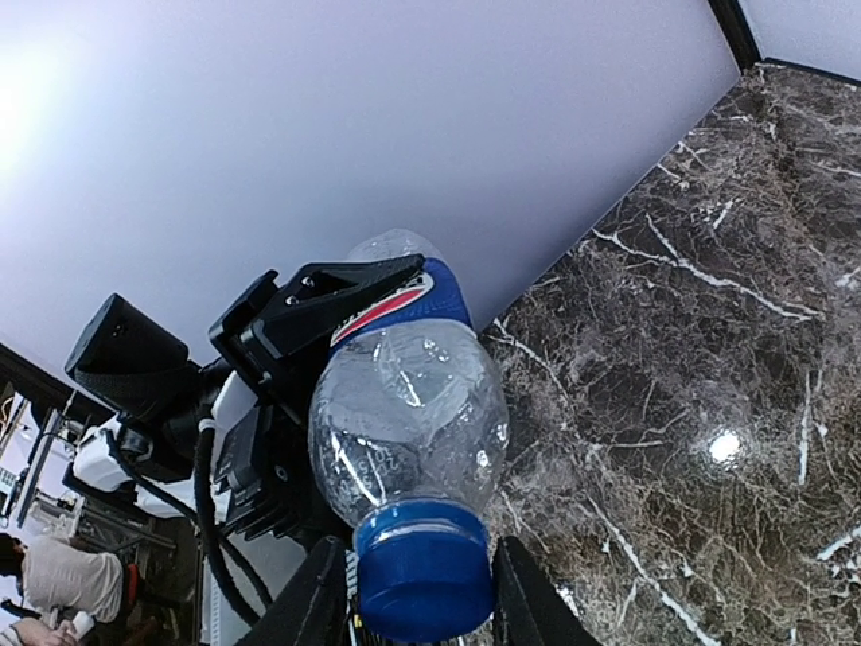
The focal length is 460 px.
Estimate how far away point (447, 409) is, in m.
0.125
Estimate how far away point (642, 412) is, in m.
0.354
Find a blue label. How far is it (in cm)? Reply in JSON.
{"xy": [432, 295], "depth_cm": 18.4}
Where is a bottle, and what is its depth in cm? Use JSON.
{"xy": [408, 429], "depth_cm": 12.1}
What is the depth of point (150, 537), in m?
2.801
